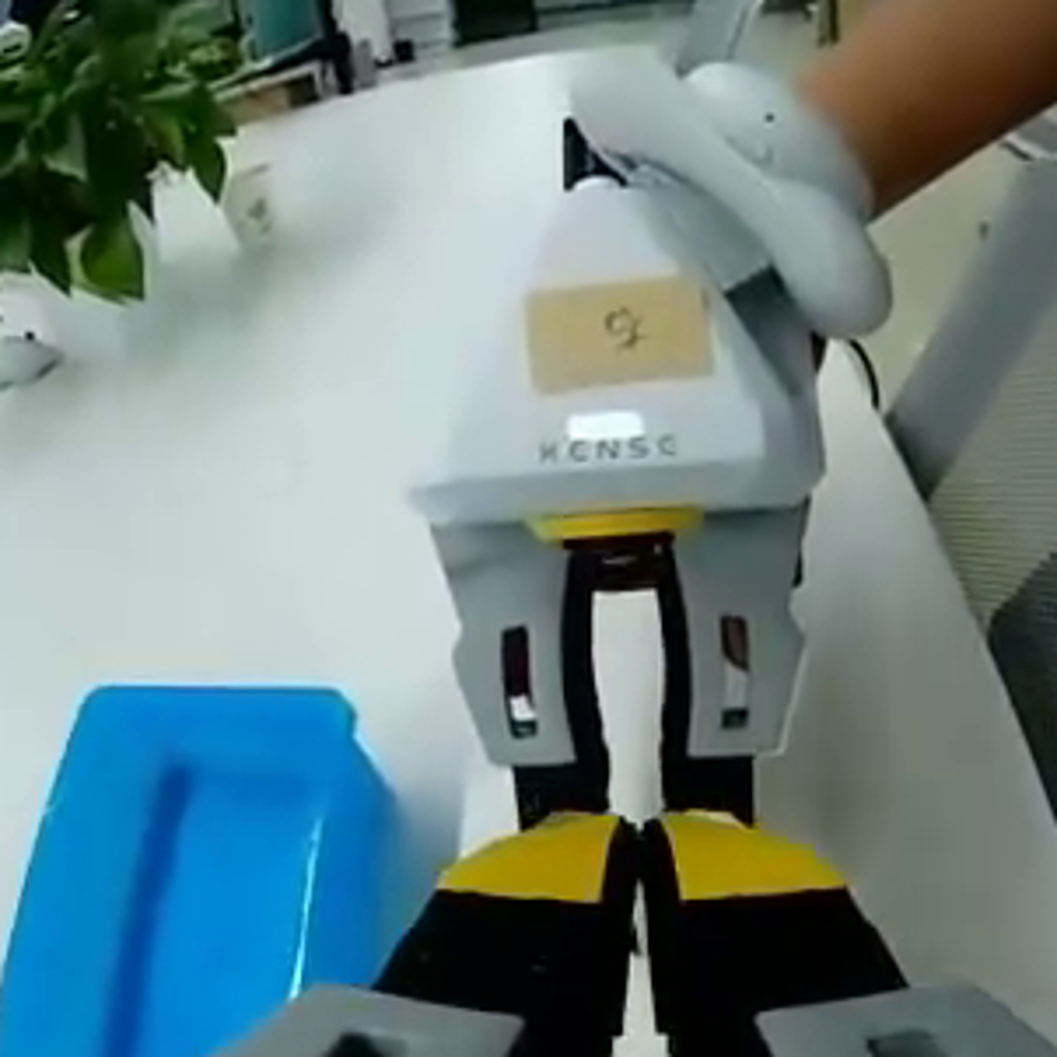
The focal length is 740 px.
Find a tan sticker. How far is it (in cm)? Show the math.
Location: (614, 330)
Edges: (531, 344), (708, 323)
Apparent size = sqrt((708 - 531)^2 + (344 - 323)^2) = 178 px
Physical size ≈ 2.4 cm
Depth = focal length * physical size / apparent size = 740 * 2.4 / 178 = 10.0 cm
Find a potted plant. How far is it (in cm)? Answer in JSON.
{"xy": [96, 103], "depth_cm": 38.8}
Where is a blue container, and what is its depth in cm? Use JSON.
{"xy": [204, 883], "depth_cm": 21.1}
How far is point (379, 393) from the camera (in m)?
0.443
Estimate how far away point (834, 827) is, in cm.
22.0
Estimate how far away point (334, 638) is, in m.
0.302
